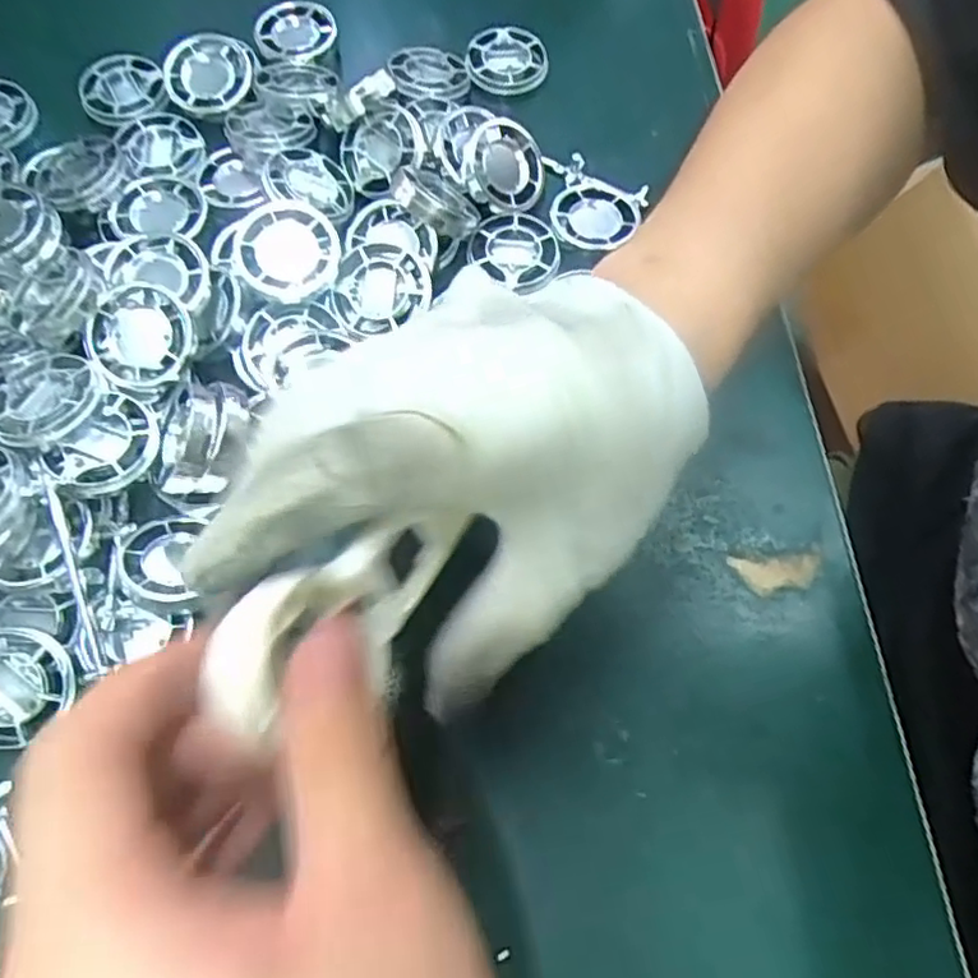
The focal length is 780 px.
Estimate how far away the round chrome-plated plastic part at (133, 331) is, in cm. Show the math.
Edges: (84, 337), (196, 337)
Physical span ≈ 4.2 cm
Span in the image = 196 - 84 = 112 px
Distance = focal length * physical span / span in the image = 780 * 4.2 / 112 = 29.2 cm
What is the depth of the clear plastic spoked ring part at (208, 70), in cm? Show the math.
Edges: (162, 73), (254, 73)
Physical span ≈ 4.3 cm
Span in the image = 254 - 162 = 92 px
Distance = focal length * physical span / span in the image = 780 * 4.3 / 92 = 36.5 cm
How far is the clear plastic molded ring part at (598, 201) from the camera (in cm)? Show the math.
Edges: (551, 204), (648, 204)
Physical span ≈ 4.3 cm
Span in the image = 648 - 551 = 97 px
Distance = focal length * physical span / span in the image = 780 * 4.3 / 97 = 34.6 cm
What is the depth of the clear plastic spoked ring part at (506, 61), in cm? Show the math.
Edges: (464, 61), (549, 61)
Physical span ≈ 4.1 cm
Span in the image = 549 - 464 = 85 px
Distance = focal length * physical span / span in the image = 780 * 4.1 / 85 = 37.6 cm
